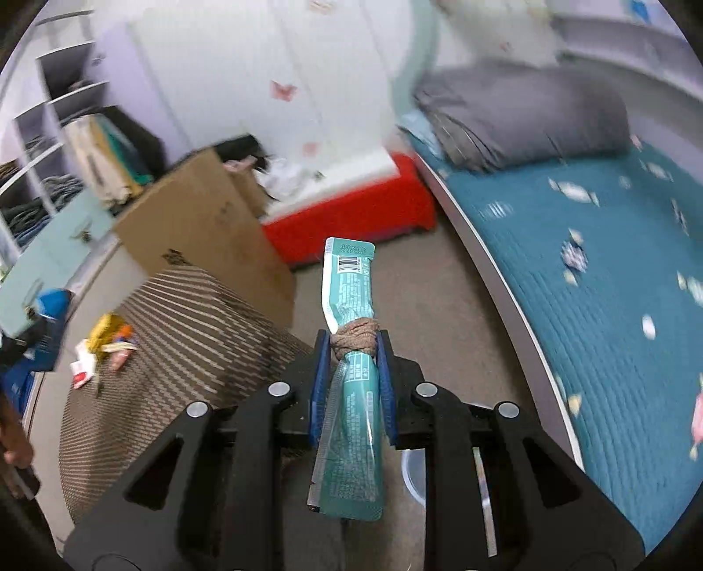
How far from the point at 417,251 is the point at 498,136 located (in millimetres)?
700

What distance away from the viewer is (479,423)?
63mm

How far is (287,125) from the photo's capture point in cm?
124.5

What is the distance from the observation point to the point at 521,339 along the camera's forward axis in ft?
1.563

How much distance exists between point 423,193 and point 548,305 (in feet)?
2.812

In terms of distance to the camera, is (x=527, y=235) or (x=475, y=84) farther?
(x=475, y=84)

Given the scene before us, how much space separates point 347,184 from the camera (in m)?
1.176

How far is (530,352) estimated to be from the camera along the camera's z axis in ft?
1.425

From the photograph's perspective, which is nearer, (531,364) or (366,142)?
(531,364)

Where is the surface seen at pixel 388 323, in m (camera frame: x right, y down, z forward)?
(0.141, 0.211, 1.049)

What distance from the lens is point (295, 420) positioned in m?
0.066

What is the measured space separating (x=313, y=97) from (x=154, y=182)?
90.0 centimetres

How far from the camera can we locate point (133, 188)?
0.887m

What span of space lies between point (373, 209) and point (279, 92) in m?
0.779

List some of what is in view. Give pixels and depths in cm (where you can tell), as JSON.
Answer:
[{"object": "brown band", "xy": [356, 336]}, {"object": "teal packet", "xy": [349, 387], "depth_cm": 9.7}]

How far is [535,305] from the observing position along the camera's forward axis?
43.3 cm

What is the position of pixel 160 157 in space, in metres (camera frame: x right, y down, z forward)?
(-0.995, -0.585, 1.048)
